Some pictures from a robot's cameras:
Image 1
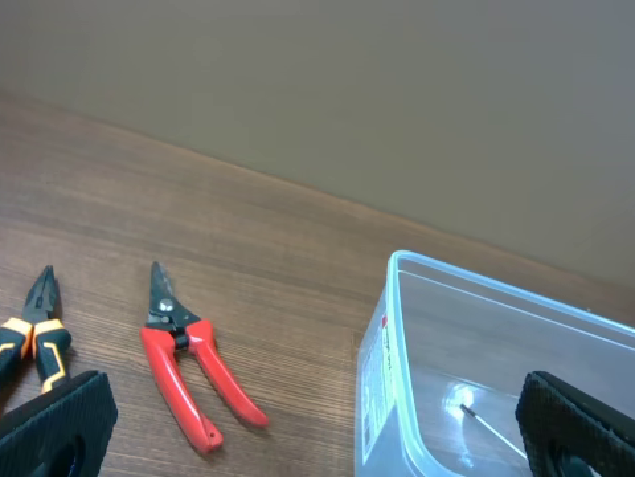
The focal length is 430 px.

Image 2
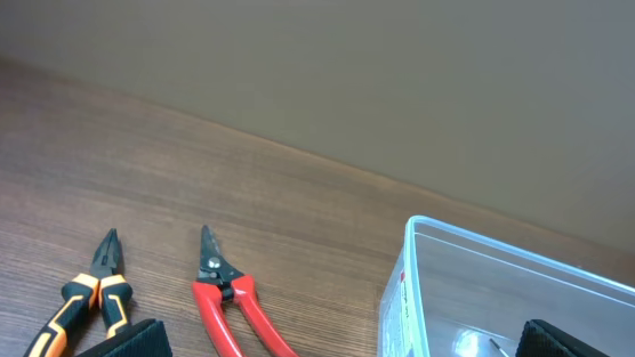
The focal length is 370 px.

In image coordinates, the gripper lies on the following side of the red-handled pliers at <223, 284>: right.
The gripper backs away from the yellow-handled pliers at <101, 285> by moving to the right.
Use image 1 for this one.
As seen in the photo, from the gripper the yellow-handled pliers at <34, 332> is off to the left.
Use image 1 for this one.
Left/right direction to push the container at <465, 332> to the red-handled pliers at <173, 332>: left.
